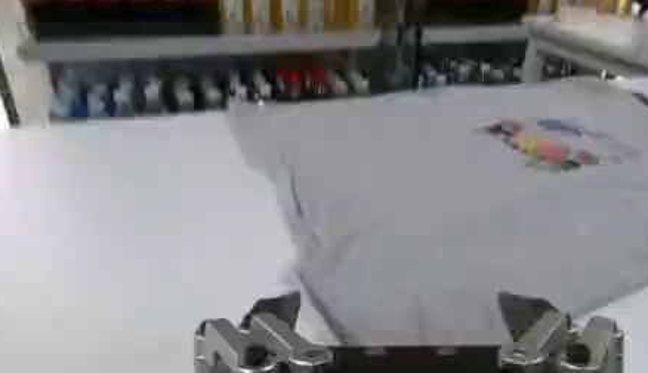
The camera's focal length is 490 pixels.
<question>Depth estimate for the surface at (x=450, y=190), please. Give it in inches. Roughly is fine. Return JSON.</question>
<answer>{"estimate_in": 18}</answer>
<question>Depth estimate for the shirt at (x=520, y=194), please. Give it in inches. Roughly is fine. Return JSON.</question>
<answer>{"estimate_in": 17}</answer>
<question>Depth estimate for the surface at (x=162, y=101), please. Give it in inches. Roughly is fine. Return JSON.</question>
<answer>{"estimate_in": 52}</answer>
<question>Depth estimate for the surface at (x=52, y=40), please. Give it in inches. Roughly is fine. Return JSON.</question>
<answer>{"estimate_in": 47}</answer>
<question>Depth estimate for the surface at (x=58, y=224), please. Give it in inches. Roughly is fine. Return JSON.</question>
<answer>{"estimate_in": 16}</answer>
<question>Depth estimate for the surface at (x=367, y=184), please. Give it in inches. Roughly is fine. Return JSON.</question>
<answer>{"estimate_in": 18}</answer>
